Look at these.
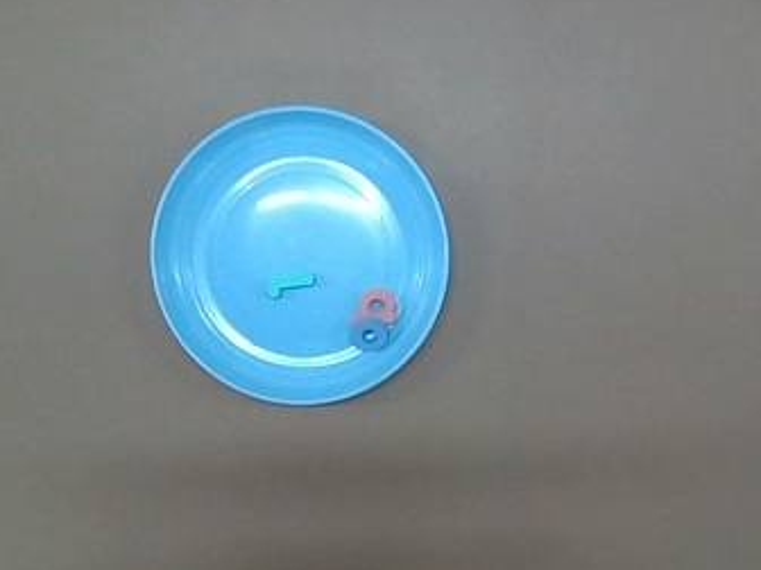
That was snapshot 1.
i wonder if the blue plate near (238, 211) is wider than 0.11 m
yep
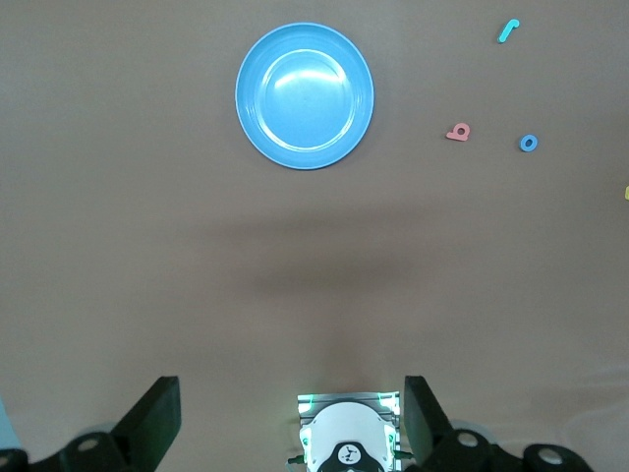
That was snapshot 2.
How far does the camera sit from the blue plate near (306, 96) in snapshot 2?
0.557 m
